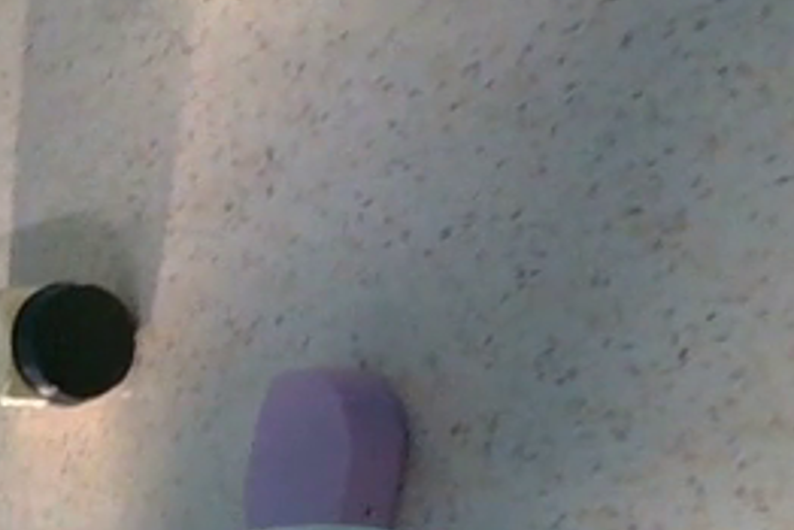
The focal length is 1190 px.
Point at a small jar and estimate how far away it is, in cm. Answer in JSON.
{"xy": [40, 346], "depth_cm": 40.3}
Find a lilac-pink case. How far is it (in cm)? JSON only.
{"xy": [331, 437], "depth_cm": 31.0}
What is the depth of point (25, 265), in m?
0.50
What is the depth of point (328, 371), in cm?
32.1
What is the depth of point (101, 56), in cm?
45.9
